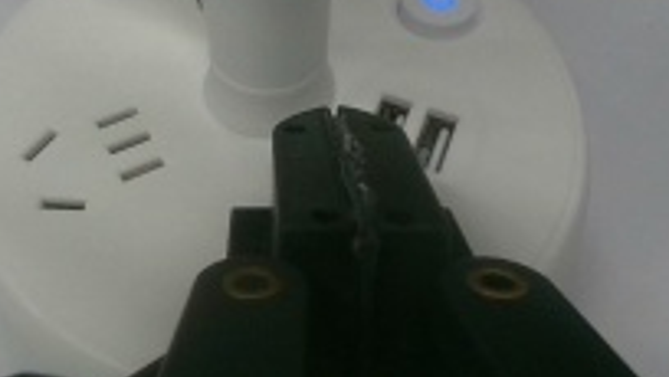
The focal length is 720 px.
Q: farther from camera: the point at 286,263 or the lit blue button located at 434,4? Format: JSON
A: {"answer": "lit blue button located at 434,4"}
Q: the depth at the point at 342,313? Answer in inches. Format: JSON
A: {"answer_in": 3.1}
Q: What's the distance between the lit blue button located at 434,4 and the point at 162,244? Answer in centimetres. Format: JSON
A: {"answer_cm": 7.4}
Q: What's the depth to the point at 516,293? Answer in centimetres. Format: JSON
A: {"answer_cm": 7.3}
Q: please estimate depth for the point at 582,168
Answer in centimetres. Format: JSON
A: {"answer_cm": 12.8}
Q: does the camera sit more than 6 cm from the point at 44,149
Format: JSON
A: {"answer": true}
